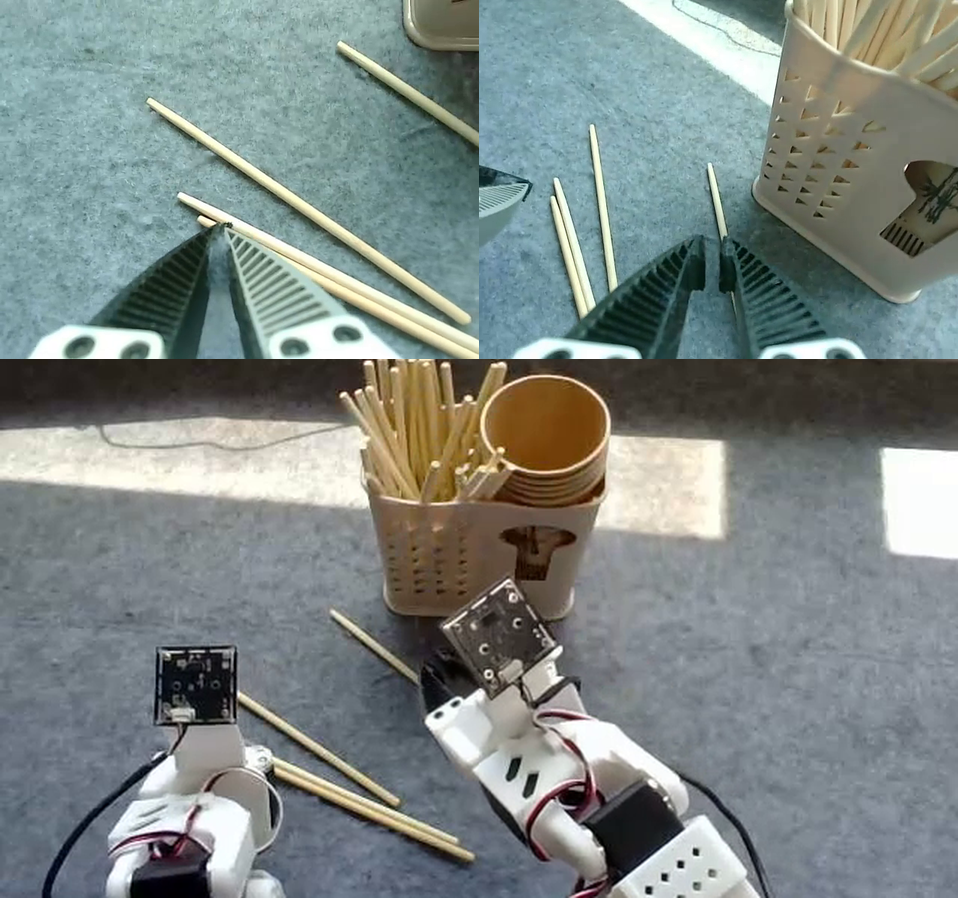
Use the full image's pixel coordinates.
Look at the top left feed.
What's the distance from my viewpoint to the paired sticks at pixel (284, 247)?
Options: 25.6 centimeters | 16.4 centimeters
16.4 centimeters
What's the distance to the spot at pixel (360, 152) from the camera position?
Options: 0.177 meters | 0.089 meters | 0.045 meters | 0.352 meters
0.177 meters
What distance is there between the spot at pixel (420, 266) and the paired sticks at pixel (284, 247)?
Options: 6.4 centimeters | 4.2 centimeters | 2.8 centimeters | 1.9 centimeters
6.4 centimeters
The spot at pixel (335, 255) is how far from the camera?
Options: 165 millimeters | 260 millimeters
165 millimeters
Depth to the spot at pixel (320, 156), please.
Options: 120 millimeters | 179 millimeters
179 millimeters
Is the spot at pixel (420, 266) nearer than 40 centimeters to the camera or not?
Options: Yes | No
Yes
